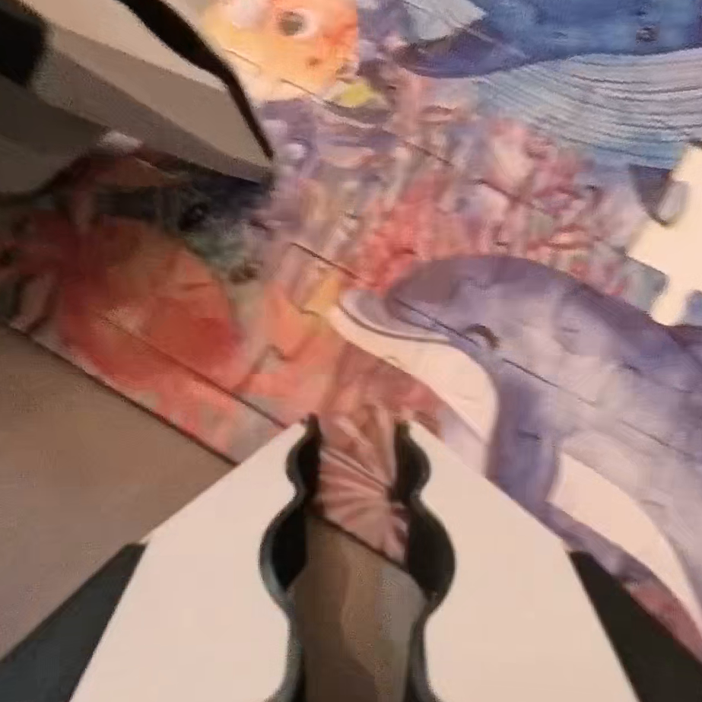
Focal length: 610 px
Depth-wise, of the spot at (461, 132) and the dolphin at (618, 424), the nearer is the dolphin at (618, 424).
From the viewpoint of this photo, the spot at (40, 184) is 17.8 cm away.
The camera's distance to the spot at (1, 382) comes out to 16.2 cm.
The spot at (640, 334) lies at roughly 16.9 cm from the camera.
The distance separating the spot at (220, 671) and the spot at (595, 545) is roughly 10.7 cm.
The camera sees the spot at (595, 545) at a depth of 14.2 cm.
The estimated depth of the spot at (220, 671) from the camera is 6.8 cm.
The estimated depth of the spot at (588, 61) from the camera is 21.4 cm.
